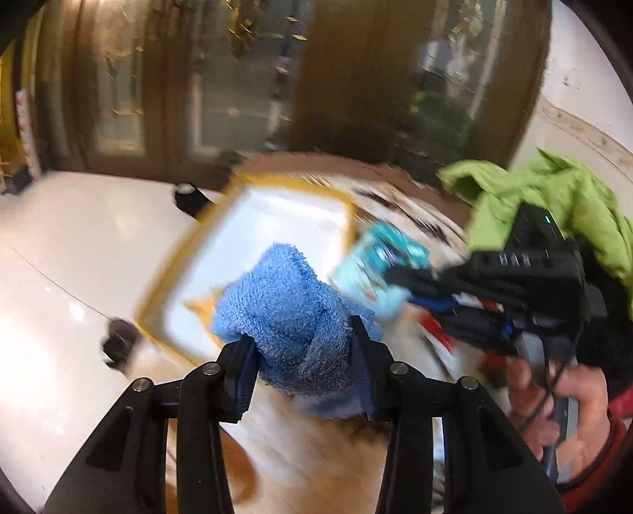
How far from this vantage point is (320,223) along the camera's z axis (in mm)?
378

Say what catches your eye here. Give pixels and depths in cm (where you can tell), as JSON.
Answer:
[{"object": "yellow-rimmed white tray", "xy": [257, 213], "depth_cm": 37.0}, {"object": "green garment", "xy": [554, 201]}, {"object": "bunched blue towel", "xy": [285, 308], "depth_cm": 10.9}, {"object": "white floor", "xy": [59, 257]}, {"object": "teal tissue pack", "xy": [376, 260], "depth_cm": 18.7}]

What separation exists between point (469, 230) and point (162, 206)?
3.970ft

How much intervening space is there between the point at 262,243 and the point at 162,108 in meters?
1.084

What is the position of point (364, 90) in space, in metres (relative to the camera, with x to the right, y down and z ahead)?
(0.222, -0.633, 0.736)

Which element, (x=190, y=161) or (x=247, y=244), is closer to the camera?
(x=247, y=244)

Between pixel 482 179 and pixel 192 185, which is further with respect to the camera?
pixel 192 185

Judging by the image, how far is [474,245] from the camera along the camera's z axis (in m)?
0.409

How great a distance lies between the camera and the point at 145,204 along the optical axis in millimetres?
1008

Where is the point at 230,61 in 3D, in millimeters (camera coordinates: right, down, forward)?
(-300, -798, 711)

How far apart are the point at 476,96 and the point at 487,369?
1.002 meters

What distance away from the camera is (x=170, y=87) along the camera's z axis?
78.4 centimetres

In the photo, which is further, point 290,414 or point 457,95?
point 457,95

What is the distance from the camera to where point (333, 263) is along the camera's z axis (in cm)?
32.8

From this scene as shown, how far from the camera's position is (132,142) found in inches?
39.28

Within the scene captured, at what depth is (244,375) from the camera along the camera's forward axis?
0.080 metres

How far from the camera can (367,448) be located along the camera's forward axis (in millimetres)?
175

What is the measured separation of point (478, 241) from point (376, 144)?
652 millimetres
